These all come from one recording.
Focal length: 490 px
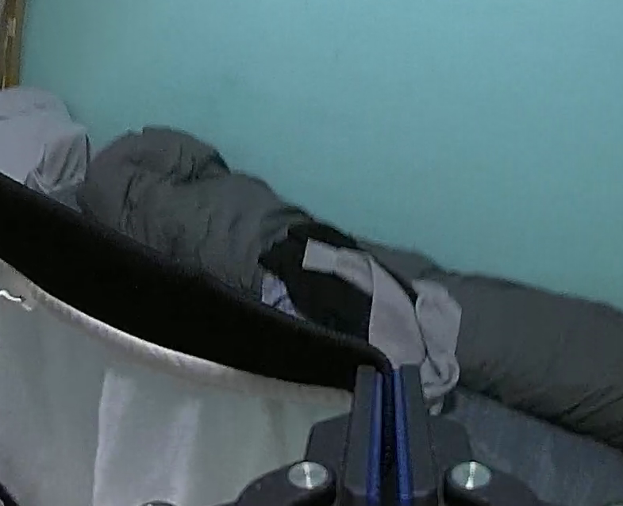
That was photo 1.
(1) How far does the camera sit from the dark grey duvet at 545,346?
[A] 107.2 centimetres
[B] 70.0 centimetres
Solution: [A]
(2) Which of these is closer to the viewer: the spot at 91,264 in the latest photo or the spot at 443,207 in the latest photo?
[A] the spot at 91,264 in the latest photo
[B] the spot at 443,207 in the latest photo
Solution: [A]
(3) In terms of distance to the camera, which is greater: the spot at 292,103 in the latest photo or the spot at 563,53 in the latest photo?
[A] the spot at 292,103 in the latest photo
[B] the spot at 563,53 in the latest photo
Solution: [A]
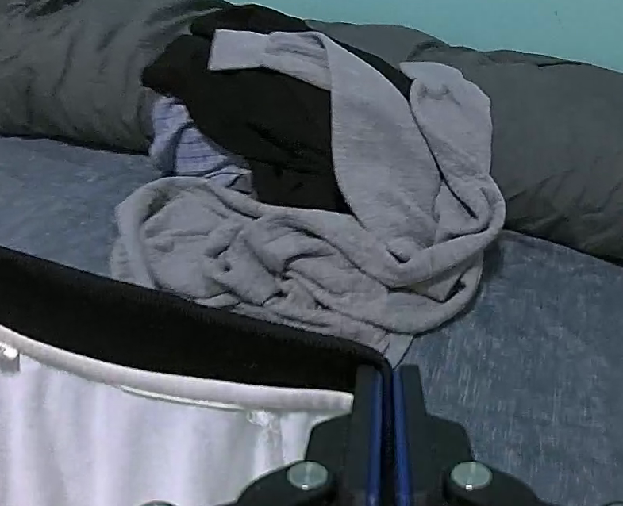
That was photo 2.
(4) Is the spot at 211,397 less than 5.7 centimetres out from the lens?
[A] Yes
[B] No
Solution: [B]
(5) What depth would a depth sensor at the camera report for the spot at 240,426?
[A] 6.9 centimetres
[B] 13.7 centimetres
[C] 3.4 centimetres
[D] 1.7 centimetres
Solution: [B]
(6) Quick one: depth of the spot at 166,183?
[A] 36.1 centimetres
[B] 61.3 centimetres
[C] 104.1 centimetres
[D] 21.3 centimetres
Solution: [B]
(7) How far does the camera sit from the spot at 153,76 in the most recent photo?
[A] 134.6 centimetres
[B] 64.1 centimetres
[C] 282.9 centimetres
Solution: [B]
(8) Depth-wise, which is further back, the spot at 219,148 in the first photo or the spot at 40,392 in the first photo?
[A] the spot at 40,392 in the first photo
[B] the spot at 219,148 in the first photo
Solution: [B]
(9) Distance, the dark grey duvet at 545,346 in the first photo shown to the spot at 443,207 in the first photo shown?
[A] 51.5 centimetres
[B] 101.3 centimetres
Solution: [A]
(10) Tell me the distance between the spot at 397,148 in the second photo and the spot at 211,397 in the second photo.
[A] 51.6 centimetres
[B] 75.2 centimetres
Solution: [A]
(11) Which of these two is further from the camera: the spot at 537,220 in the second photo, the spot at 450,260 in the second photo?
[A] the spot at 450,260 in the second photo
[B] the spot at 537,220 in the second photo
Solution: [B]
